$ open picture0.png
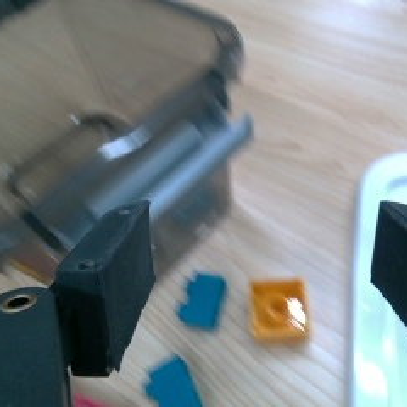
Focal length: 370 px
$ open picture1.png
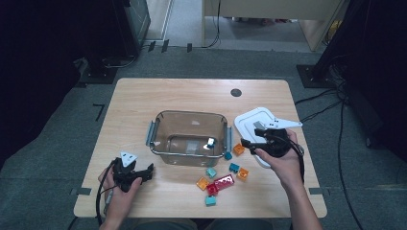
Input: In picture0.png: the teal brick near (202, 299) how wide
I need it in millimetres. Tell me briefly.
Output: Maybe 23 millimetres.
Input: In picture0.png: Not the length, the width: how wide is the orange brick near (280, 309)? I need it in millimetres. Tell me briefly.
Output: Probably around 33 millimetres.
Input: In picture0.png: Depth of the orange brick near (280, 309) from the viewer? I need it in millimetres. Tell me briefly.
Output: Roughly 209 millimetres from the viewpoint.
